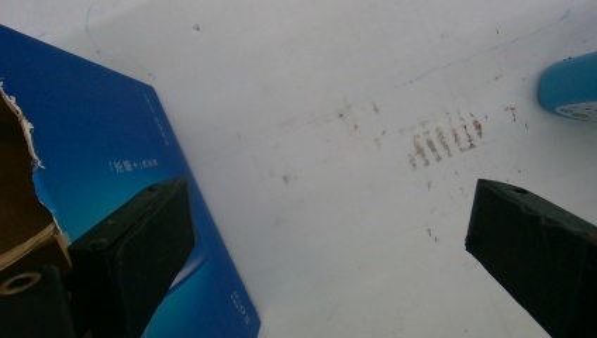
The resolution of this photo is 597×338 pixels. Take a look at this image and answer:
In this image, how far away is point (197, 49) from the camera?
0.895 ft

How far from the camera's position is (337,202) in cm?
28.5

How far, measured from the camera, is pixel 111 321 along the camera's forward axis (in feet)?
0.203

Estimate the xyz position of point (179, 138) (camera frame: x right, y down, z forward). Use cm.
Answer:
(-11.0, -2.8, 28.1)

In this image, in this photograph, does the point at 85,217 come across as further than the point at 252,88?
No

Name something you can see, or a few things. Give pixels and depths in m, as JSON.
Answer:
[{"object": "bottle", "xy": [570, 88], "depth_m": 0.236}]

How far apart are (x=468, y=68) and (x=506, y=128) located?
6.5 centimetres

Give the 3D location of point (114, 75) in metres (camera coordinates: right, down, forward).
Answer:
(-0.131, -0.067, 0.216)

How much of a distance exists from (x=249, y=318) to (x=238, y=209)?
100mm

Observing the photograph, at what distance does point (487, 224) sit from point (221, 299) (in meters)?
0.208

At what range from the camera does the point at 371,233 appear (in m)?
0.288

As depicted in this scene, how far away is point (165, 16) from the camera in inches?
10.64

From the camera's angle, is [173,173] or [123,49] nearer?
[173,173]

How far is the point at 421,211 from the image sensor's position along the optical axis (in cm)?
28.5

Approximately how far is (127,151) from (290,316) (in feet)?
0.697

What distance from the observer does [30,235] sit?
0.700ft

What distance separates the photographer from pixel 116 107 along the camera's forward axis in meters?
0.200

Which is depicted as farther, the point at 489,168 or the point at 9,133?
the point at 489,168
